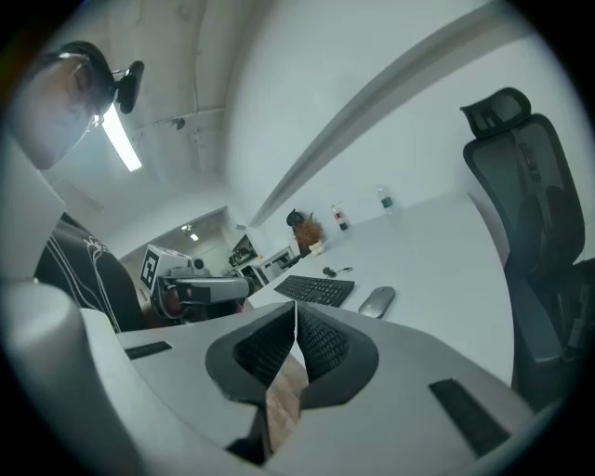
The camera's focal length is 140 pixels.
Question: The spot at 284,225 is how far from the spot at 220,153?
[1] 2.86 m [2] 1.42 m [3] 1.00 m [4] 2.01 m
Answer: 4

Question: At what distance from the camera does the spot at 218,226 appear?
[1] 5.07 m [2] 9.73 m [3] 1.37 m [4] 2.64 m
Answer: 1

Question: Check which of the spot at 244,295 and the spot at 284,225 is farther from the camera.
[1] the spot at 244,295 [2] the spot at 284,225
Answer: 2

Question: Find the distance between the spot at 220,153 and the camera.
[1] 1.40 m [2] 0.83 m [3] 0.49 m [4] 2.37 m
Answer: 4

